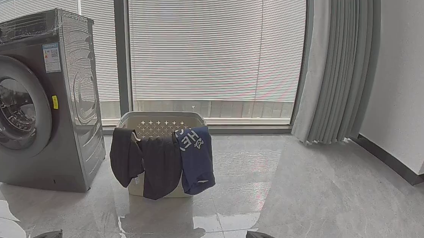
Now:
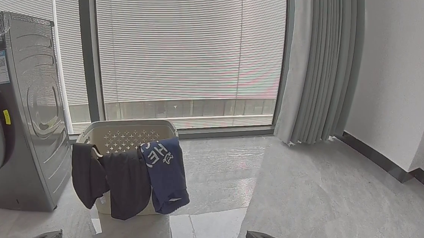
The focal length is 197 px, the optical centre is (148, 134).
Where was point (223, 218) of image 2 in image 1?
[243, 204]
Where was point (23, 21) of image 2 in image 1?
[71, 18]
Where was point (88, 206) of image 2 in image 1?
[124, 185]
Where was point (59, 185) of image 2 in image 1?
[92, 169]
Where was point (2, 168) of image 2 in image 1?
[44, 150]
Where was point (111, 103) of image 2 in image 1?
[135, 101]
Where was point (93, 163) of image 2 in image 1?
[132, 146]
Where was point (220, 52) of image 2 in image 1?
[242, 53]
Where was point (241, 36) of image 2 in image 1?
[261, 37]
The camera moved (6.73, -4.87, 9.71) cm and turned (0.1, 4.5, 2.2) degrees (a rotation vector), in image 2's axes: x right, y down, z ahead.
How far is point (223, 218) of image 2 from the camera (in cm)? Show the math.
In image 1: (243, 204)
Lens distortion: too large to triangulate
Depth ~ 77.9 cm
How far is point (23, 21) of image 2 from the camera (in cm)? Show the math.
In image 1: (71, 18)
Lens distortion: too large to triangulate
Depth ~ 59.0 cm
